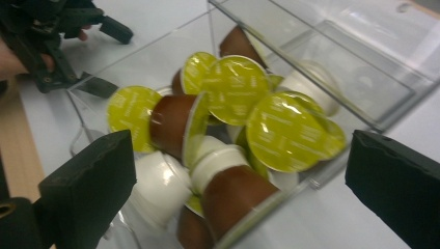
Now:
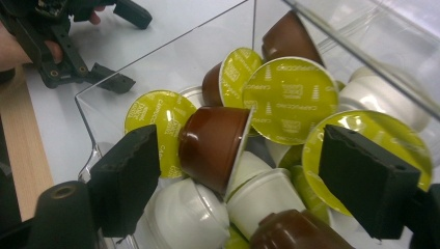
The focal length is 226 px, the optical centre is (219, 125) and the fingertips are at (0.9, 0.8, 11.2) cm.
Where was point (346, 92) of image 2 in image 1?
[283, 83]
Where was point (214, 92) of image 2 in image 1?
[179, 87]
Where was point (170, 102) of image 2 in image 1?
[144, 94]
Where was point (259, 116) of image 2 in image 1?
[216, 104]
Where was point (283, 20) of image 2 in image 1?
[232, 31]
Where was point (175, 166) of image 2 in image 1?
[147, 143]
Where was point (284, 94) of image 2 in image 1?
[231, 85]
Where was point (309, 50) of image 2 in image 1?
[252, 52]
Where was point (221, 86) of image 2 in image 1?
[183, 80]
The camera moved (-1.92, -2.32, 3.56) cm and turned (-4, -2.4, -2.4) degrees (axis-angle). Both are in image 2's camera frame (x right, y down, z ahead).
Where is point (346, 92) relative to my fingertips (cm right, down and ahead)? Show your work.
Match in image 1: (283, 83)
Lens distortion: small
Without the rotation = (283, 83) rotated by (4, 2.4, 2.4) degrees = (297, 69)
Shift in x = 297 - 346 = -49 px
Pixels from centre = 297 - 219 = 78 px
Depth = (focal length · move right - pixels from centre · move ahead) / shift = (226 · (-1.92) - 78 · 3.56) / (-49) = (-433.92 - 277.68) / (-49) = -711.6 / (-49) = 14.5 cm
Right of the camera = (x - centre x) · depth / focal length = (346 - 219) · 14.5 / 226 = 8.1 cm
Down from the camera = (y - centre y) · depth / focal length = (92 - 125) · 14.5 / 226 = -2.1 cm
From the fingertips = (right, down, depth) - fingertips = (8.1, -2.1, 14.5) - (0.9, 0.8, 11.2) = (7.2, -2.9, 3.3) cm
Would closing now pinch that exact spot? no
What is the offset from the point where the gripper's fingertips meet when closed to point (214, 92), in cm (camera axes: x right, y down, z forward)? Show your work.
Match in image 1: (179, 87)
Lens distortion: small
Without the rotation = (179, 87) rotated by (4, 2.4, 2.4) degrees = (190, 69)
Shift in x = 190 - 214 = -24 px
Pixels from centre = 190 - 219 = -29 px
Depth = (focal length · move right - pixels from centre · move ahead) / shift = (226 · (-1.92) - (-29) · 3.56) / (-24) = (-433.92 - (-103.24)) / (-24) = -330.68 / (-24) = 13.8 cm
Right of the camera = (x - centre x) · depth / focal length = (214 - 219) · 13.8 / 226 = -0.3 cm
Down from the camera = (y - centre y) · depth / focal length = (92 - 125) · 13.8 / 226 = -2.0 cm
From the fingertips = (right, down, depth) - fingertips = (-0.3, -2.0, 13.8) - (0.9, 0.8, 11.2) = (-1.2, -2.8, 2.6) cm
Would closing now pinch that exact spot? no
